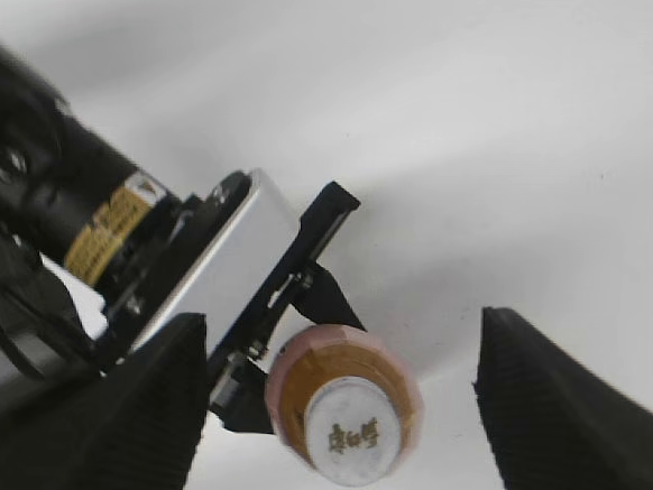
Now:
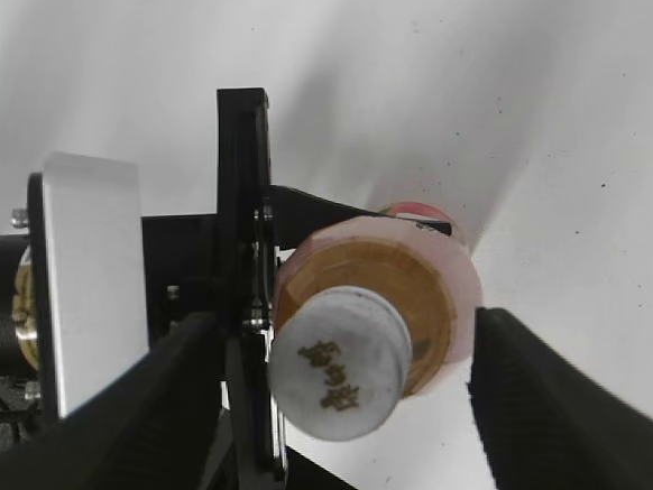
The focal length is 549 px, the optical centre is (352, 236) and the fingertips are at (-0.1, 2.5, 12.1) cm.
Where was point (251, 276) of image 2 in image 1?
[263, 318]
